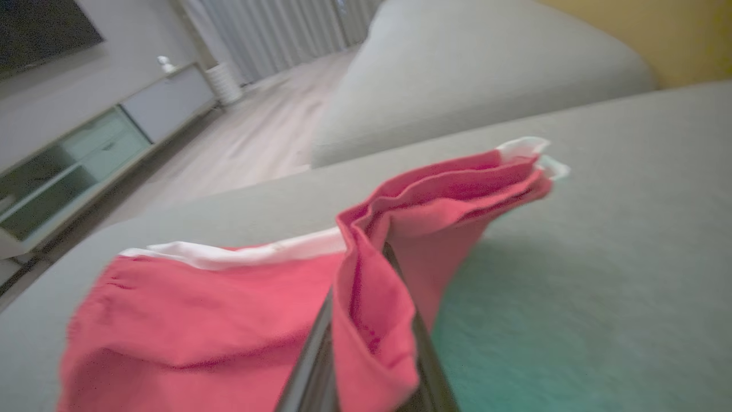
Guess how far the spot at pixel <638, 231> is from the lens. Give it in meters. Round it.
Roughly 0.15 m.

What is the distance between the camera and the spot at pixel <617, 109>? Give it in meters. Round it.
Roughly 0.26 m.

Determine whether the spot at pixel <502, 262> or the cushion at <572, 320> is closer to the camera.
The cushion at <572, 320>.

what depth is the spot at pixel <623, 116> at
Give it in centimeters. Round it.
Roughly 24 cm.

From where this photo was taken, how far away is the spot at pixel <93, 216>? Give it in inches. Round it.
Roughly 71 in.

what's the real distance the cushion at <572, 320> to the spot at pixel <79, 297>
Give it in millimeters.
Roughly 456 mm.

